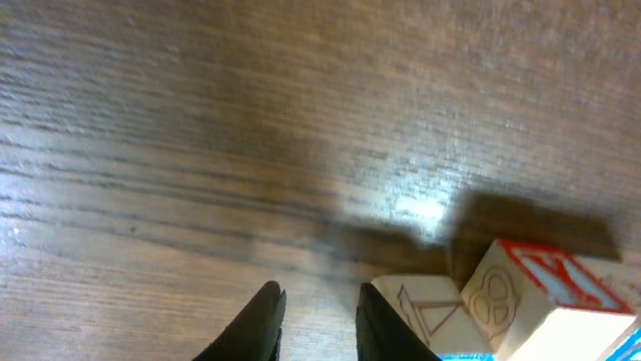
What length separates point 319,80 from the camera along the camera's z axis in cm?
8.0

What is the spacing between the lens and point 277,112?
0.082 metres

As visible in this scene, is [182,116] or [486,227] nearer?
[182,116]

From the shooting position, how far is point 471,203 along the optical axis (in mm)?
102

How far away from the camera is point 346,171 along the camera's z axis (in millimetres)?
93

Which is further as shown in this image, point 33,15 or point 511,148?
point 511,148

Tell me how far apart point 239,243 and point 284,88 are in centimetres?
5.0

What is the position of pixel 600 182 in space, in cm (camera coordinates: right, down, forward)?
(9.1, 0.1, 10.4)

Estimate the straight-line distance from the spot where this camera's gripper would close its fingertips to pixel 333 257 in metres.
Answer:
0.016

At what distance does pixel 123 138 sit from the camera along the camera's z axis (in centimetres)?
8.2

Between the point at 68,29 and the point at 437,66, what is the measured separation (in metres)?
0.084

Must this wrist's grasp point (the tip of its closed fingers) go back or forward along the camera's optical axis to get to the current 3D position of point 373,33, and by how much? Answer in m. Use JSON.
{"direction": "back", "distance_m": 0.019}

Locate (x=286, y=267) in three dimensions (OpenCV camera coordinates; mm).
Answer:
(-10, 29, 107)

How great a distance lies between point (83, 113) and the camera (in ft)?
0.255

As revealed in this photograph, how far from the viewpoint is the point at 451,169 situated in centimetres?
9.6

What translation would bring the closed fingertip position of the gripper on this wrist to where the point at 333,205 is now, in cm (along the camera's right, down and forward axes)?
(0.5, -2.7, 0.3)

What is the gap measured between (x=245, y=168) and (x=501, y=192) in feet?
0.258

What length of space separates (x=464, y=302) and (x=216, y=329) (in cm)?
8.7

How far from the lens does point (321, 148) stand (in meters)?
0.088

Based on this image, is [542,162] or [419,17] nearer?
[419,17]

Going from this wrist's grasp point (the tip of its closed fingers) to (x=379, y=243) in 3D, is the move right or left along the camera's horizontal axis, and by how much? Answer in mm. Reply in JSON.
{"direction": "right", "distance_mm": 20}

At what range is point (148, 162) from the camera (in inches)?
3.36

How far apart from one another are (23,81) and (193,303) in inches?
3.10

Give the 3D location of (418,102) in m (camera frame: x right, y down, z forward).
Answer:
(0.026, -0.020, 0.085)
